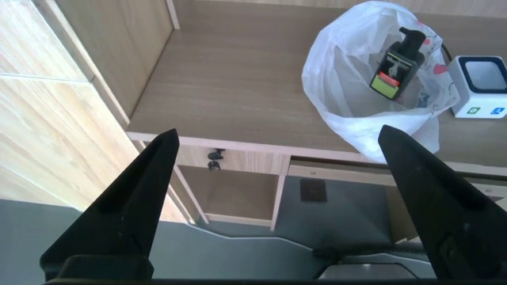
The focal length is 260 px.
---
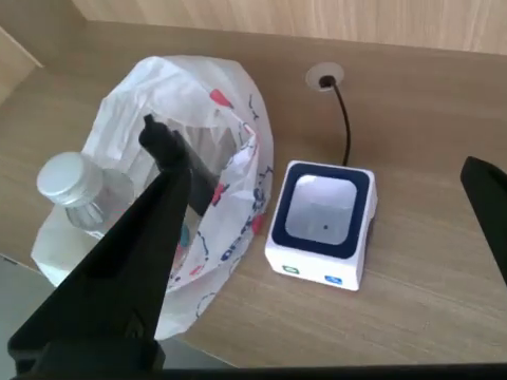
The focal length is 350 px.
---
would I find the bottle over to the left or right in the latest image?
left
